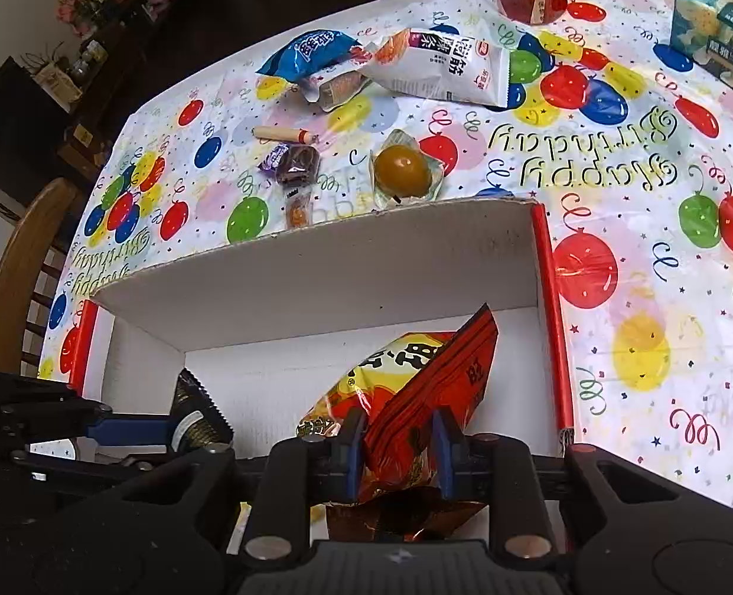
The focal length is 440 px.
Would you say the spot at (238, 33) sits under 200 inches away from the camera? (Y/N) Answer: Y.
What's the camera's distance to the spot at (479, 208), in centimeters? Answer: 17.9 centimeters.
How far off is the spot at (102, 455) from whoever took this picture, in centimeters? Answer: 23.0 centimeters.
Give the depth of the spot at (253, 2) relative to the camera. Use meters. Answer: 2.326 meters.
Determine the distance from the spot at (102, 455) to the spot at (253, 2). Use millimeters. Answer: 2955 millimeters.
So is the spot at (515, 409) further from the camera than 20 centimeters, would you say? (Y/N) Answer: Y.
